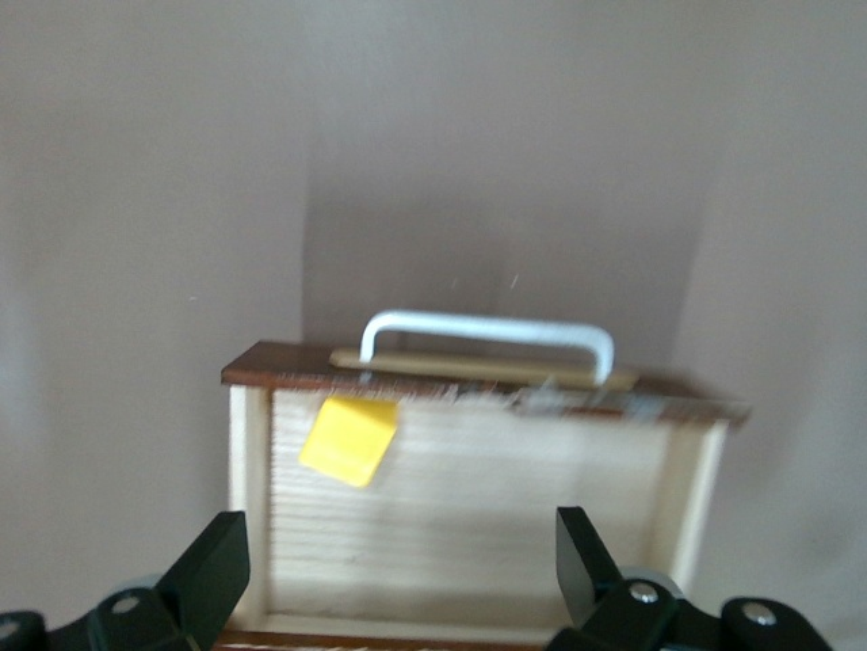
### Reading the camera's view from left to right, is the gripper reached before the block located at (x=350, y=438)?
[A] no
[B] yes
A

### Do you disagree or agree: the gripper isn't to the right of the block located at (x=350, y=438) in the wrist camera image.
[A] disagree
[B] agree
A

